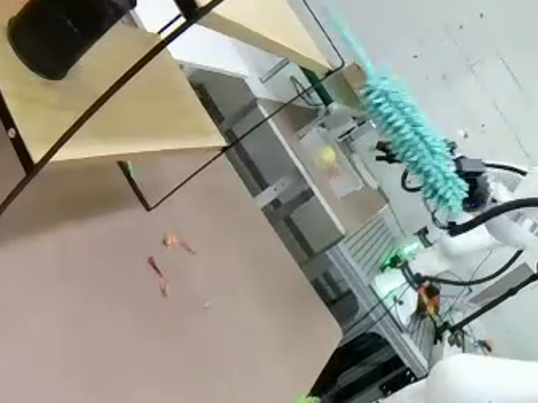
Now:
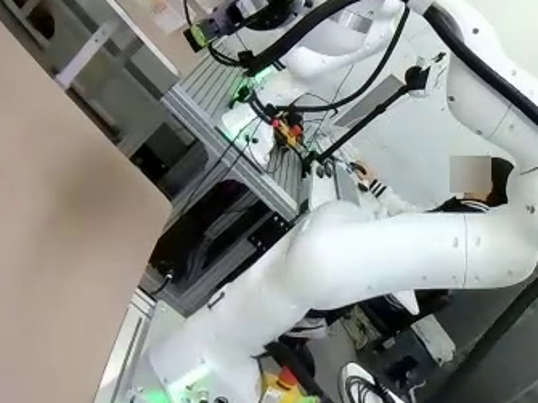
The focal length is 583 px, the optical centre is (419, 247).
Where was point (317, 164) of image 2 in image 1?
[449, 334]
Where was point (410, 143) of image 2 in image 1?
[534, 331]
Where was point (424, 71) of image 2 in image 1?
out of view
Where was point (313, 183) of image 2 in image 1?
[444, 350]
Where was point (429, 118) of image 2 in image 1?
out of view
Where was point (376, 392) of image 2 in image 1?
out of view
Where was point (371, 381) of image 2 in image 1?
out of view
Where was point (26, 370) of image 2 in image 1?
out of view
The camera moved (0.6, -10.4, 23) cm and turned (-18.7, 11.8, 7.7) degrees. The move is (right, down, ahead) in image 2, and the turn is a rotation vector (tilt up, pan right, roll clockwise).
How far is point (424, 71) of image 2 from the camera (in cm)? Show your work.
In image 1: out of view, so can't triangulate
Estimated depth ≈ 221.2 cm
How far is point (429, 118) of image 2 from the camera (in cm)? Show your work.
In image 1: out of view, so can't triangulate
Estimated depth ≈ 339.3 cm
